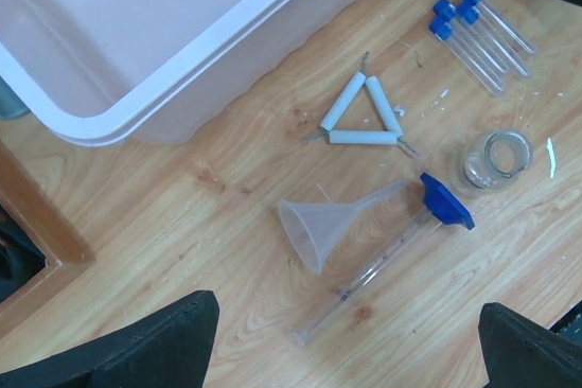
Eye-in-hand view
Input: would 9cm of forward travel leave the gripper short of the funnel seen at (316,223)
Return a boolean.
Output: True
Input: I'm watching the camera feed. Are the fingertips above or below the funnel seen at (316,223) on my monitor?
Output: Below.
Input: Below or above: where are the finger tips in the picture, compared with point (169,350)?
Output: Above.
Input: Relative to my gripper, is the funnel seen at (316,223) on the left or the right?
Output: Left.
